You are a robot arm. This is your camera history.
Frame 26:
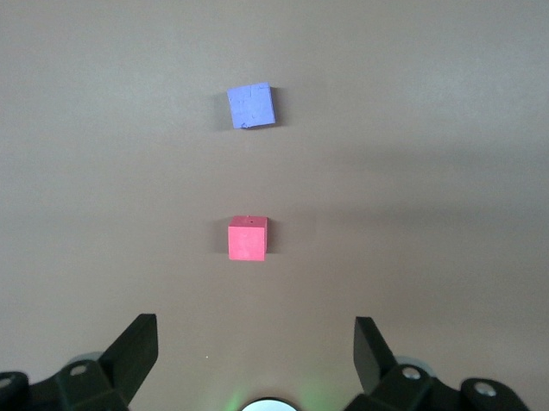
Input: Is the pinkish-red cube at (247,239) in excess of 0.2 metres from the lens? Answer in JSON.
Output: {"result": true}
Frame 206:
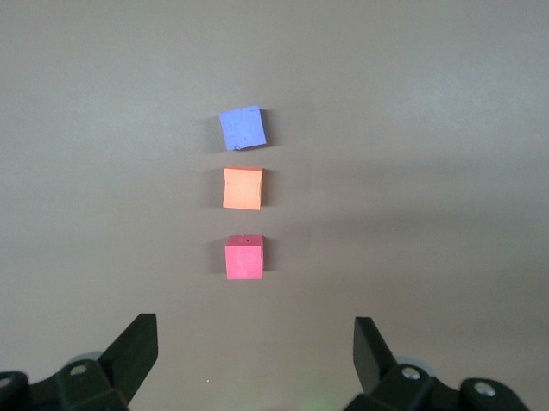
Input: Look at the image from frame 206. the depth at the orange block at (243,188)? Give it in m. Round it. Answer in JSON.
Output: {"result_m": 0.55}
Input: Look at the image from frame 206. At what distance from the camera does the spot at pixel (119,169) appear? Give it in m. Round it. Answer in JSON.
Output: {"result_m": 0.59}
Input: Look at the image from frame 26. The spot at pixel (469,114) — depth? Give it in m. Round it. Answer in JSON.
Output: {"result_m": 0.54}
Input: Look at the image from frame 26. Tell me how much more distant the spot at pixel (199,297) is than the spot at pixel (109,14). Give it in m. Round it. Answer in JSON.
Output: {"result_m": 0.11}
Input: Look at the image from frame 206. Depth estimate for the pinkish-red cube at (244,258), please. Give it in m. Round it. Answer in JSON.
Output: {"result_m": 0.56}
